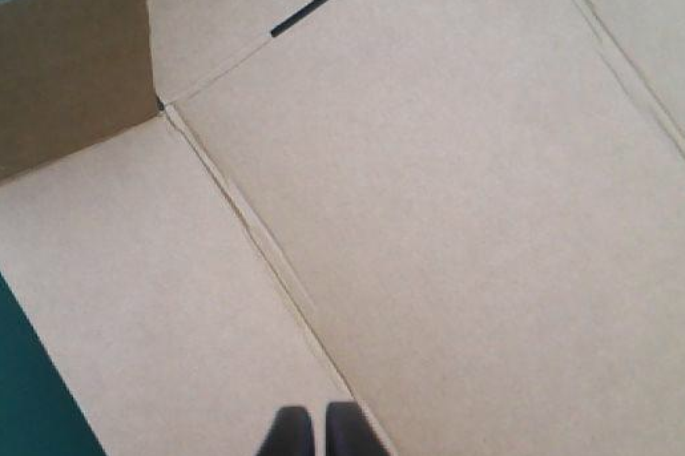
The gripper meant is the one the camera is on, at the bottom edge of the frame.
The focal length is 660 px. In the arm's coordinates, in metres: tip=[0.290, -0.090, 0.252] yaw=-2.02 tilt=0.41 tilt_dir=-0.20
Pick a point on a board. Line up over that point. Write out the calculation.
Board: at (488, 261)
Going straight down, the gripper lands at: (356, 362)
Gap right in the picture: about 0.060 m
Gap up in the picture: about 0.044 m
Picture right, in the arm's axes = (cos(yaw), sin(yaw)) = (cos(-2.02), sin(-2.02)) = (-0.434, -0.901)
Picture up, in the arm's axes = (-sin(yaw), cos(yaw)) = (0.901, -0.434)
Move = gap right * picture right + gap up * picture up = 0.060 * (-0.434, -0.901) + 0.044 * (0.901, -0.434) = (0.014, -0.073) m
Target = tip + move = (0.290, -0.090) + (0.014, -0.073) = (0.304, -0.163) m
Length of the move = sqrt(0.014^2 + (-0.073)^2) = 0.074 m
Lined up before moving (within 0.02 m)? 0.074 >= 0.02, so no
